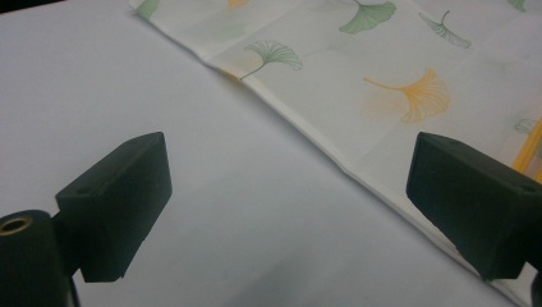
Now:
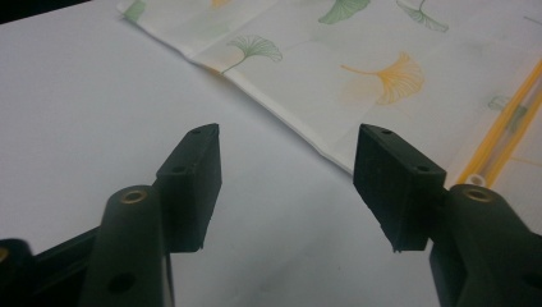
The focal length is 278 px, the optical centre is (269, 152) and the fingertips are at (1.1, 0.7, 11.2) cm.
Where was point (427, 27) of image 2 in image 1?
[450, 42]
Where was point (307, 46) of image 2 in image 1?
[327, 55]
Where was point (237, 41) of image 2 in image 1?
[255, 46]
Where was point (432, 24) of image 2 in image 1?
[455, 40]
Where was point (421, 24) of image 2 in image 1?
[444, 39]
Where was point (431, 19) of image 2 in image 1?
[453, 34]
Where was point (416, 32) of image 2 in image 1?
[439, 47]
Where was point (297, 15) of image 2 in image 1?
[317, 22]
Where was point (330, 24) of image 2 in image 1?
[351, 34]
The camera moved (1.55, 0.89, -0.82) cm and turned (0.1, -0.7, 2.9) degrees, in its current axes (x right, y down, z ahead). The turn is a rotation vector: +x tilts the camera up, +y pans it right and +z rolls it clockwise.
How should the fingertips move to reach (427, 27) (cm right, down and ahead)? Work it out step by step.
In image 1: (450, 42)
Lens distortion: small
With the camera's turn undone = (450, 42) rotated by (-0.1, 0.7, -2.9) degrees = (449, 33)
Parallax in x = 449 - 427 = 22 px
Pixels from centre = 449 - 269 = 180 px
Depth = (focal length * move right - pixels from centre * move ahead) / parallax = (278 * 1.55 - 180 * (-0.82)) / 22 = (430.9 - (-147.6)) / 22 = 578.5 / 22 = 26.3 cm
Right of the camera: about 15.1 cm
Down from the camera: about -12.0 cm
Offset = (right, down, depth) - fingertips = (15.1, -12.0, 26.3) - (1.1, 0.7, 11.2) = (14.0, -12.7, 15.1) cm
Between the fingers? no
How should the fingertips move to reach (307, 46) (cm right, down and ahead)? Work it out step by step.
In image 1: (327, 55)
Lens distortion: small
With the camera's turn undone = (327, 55) rotated by (-0.1, 0.7, -2.9) degrees = (326, 52)
Parallax in x = 326 - 307 = 19 px
Pixels from centre = 326 - 269 = 57 px
Depth = (focal length * move right - pixels from centre * move ahead) / parallax = (278 * 1.55 - 57 * (-0.82)) / 19 = (430.9 - (-46.74)) / 19 = 477.64 / 19 = 25.1 cm
Right of the camera = (x - centre x) * depth / focal length = (307 - 269) * 25.1 / 278 = 3.4 cm
Down from the camera = (y - centre y) * depth / focal length = (46 - 152) * 25.1 / 278 = -9.6 cm
Offset = (right, down, depth) - fingertips = (3.4, -9.6, 25.1) - (1.1, 0.7, 11.2) = (2.3, -10.3, 13.9) cm
Between the fingers? no
